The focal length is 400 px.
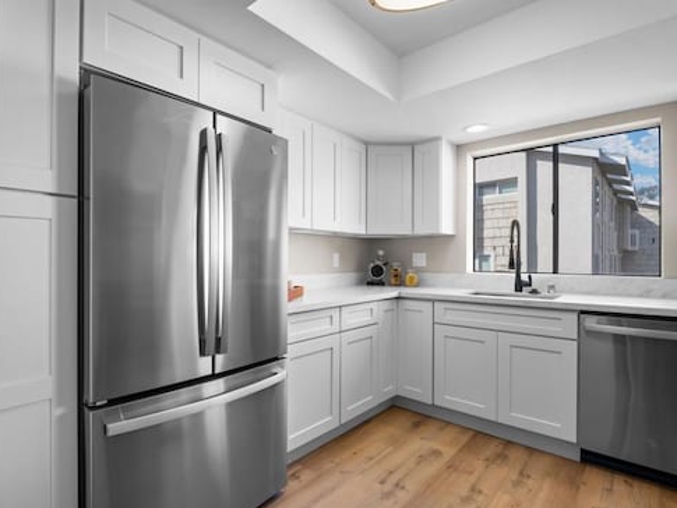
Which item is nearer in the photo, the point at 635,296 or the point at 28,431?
the point at 28,431

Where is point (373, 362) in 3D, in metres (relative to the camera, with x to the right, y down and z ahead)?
(0.23, 0.77, 2.88)

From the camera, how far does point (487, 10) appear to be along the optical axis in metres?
2.16

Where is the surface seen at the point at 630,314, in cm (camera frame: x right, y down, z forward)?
(155, 33, 232)

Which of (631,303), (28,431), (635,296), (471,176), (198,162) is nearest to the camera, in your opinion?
(28,431)

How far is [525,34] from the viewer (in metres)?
2.13

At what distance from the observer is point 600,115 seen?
304 cm

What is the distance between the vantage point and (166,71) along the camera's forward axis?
5.17 ft

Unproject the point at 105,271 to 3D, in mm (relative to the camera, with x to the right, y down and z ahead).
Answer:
(-791, 59, 1262)

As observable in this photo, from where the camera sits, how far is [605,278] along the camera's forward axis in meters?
2.98

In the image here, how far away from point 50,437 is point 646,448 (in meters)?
2.81

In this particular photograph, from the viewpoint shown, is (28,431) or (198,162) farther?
(198,162)

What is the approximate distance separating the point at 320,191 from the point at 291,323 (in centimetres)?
115

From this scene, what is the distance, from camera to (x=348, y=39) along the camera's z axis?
2159 mm

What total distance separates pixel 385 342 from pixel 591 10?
223 cm

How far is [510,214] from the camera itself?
3563 mm

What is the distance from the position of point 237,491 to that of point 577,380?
2.00 m

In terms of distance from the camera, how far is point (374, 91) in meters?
2.41

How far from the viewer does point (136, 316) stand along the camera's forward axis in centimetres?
133

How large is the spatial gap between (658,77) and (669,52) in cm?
35

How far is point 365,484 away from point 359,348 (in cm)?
85

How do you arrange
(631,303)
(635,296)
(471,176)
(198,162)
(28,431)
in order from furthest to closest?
(471,176) → (635,296) → (631,303) → (198,162) → (28,431)
